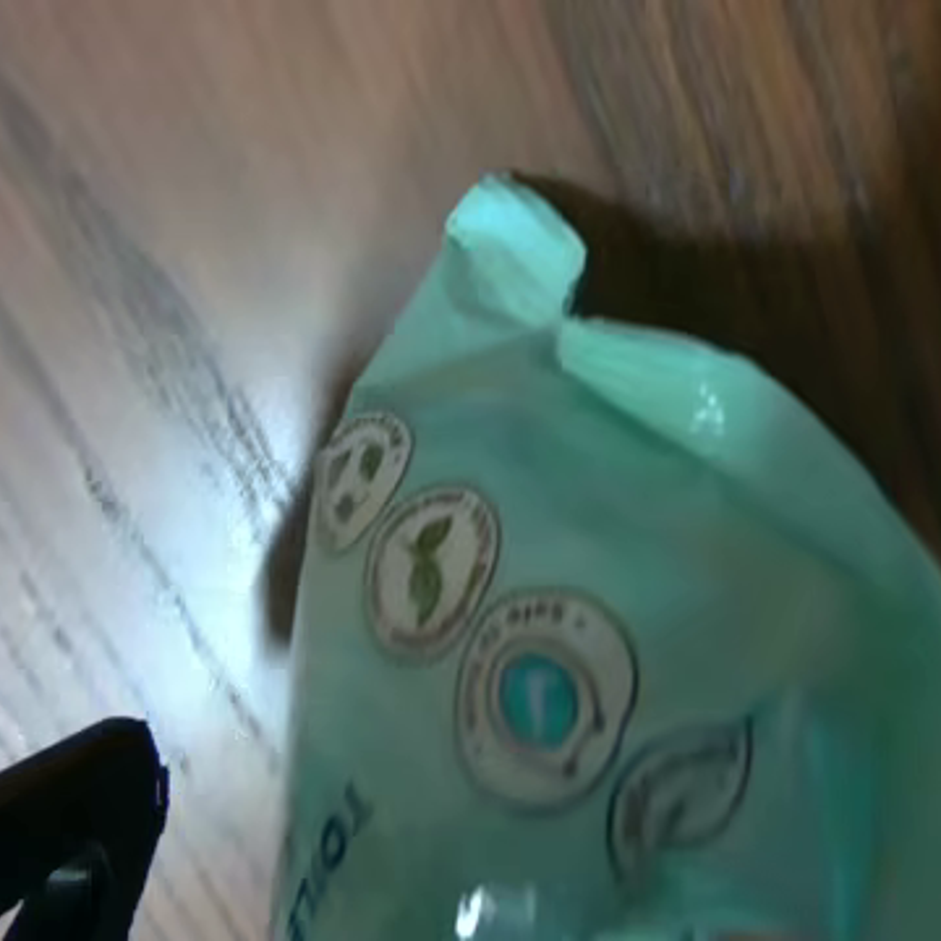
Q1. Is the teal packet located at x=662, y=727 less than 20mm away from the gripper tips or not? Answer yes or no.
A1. No.

